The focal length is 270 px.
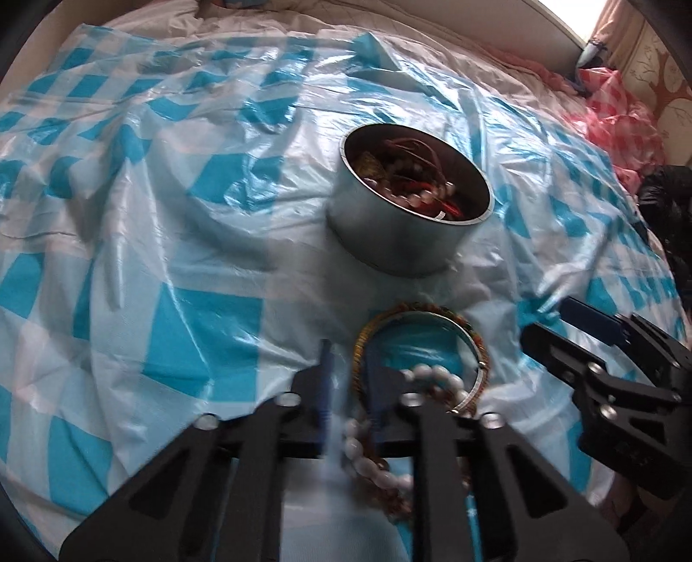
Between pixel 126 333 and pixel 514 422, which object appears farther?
pixel 514 422

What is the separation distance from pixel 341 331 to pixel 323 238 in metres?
0.06

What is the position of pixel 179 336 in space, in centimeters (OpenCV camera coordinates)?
(-7.4, 2.5, 10.2)

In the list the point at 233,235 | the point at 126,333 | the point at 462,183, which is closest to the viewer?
the point at 126,333

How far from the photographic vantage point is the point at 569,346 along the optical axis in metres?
0.09

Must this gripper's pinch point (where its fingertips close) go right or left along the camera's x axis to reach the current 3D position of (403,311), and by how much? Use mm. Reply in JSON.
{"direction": "right", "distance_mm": 32}

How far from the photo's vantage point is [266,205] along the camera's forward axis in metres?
0.15

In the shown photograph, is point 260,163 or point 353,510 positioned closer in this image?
point 353,510

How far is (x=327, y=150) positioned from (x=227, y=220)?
0.337ft

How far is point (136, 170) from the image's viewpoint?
121 millimetres

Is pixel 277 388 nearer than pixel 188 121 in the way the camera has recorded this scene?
Yes

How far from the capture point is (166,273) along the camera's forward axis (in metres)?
0.12

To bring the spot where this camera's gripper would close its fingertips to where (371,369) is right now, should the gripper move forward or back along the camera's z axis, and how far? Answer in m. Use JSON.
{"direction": "back", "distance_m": 0.032}

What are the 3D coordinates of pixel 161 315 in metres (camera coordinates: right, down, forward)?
(-0.083, 0.015, 0.099)

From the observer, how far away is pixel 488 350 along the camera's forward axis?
0.14 meters

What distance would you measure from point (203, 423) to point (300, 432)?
3.0 centimetres

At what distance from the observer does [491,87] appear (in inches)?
18.48

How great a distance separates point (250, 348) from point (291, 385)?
0.120 feet

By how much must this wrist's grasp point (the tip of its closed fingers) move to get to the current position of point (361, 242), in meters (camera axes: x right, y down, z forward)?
(0.010, -0.056, 0.016)

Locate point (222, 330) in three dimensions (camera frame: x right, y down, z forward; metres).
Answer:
(-0.057, 0.023, 0.115)

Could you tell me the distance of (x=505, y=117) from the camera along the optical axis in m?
0.34

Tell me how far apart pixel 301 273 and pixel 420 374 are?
0.08 m

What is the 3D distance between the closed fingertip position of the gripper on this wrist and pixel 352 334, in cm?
0.9

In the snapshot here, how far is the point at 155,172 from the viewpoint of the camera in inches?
5.28

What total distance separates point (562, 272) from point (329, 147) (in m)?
0.23

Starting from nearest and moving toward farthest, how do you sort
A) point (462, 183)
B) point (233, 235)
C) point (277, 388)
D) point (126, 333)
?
point (126, 333) < point (277, 388) < point (233, 235) < point (462, 183)

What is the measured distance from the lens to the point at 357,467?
9.1cm
